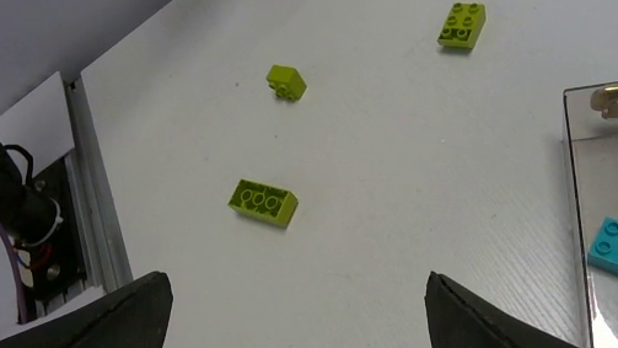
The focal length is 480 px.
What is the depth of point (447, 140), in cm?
44.6
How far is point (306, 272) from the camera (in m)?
0.449
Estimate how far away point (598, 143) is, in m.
0.389
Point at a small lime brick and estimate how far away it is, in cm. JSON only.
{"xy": [284, 79], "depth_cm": 51.9}
